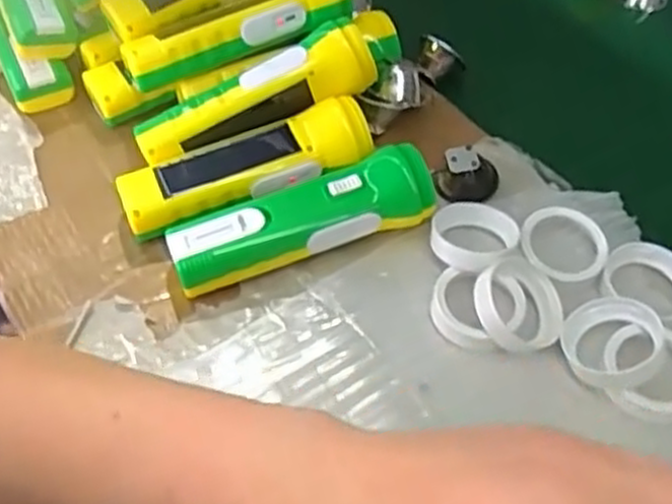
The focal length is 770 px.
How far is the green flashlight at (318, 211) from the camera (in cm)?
47.9
